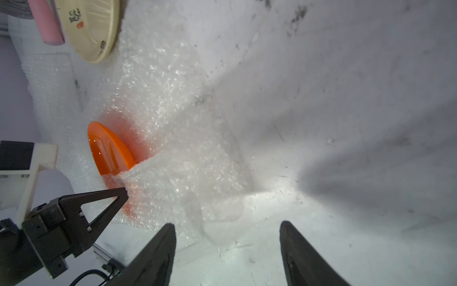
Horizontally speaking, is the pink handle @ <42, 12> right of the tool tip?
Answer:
No
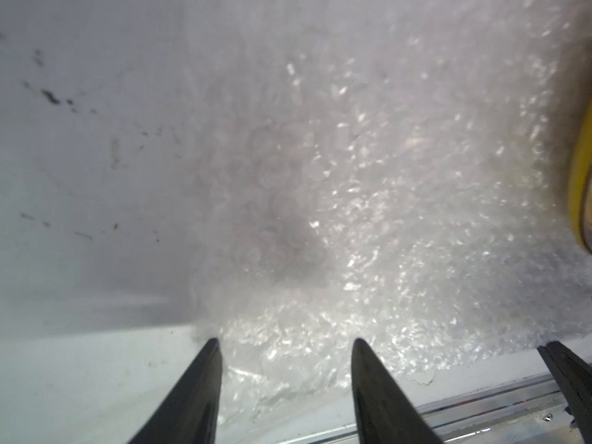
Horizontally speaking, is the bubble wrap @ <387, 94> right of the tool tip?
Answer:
Yes
